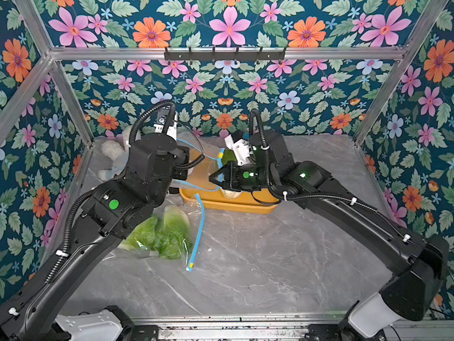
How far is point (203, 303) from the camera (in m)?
0.82
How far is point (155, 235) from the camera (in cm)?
86.3
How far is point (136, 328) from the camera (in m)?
0.77
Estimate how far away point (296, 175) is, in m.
0.54
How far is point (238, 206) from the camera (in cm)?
94.5
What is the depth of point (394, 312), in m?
0.48
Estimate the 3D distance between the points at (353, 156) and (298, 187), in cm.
78.5
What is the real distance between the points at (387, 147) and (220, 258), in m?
0.77
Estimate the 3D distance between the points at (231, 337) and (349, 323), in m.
0.31
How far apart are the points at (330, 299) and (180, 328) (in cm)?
43.8
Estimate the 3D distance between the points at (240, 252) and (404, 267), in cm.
53.3
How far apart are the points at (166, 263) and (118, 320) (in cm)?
26.0
